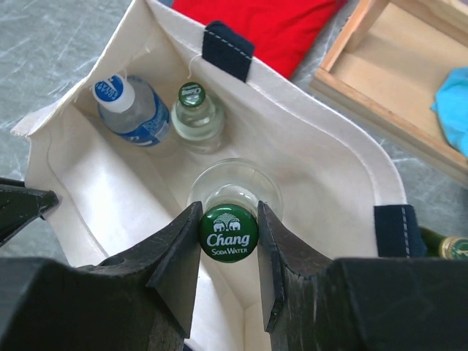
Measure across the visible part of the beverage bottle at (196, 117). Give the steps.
Physical span ≈ 6.3 cm
Opposite edges: (171, 114), (224, 121)
Span in the image = √((224 − 171)² + (121 − 114)²) = 53 px
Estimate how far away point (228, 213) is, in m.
0.122
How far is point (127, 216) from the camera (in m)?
0.258
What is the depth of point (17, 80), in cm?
45.4
